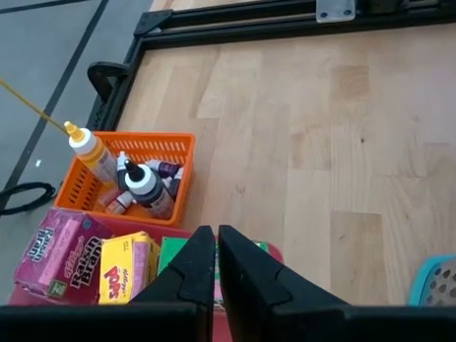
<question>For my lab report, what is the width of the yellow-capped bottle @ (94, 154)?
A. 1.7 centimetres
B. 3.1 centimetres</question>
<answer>B.</answer>
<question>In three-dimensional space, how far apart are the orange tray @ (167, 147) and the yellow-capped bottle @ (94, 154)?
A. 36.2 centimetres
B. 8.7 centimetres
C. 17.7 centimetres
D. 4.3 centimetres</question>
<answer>B.</answer>
